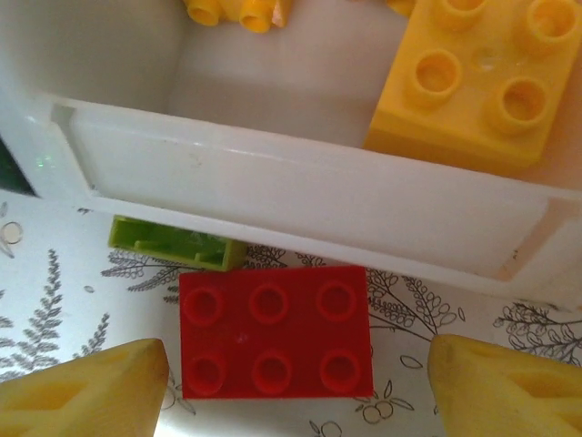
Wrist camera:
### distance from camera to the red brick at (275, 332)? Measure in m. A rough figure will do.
0.09 meters

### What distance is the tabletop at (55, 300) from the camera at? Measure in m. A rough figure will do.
0.11 meters

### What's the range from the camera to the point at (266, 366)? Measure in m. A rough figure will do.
0.09 meters

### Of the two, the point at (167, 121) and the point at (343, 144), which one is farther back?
the point at (343, 144)

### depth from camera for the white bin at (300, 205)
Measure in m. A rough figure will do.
0.07 meters

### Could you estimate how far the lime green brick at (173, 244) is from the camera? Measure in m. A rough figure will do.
0.09 meters

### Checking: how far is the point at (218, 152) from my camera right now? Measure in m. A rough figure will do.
0.07 meters

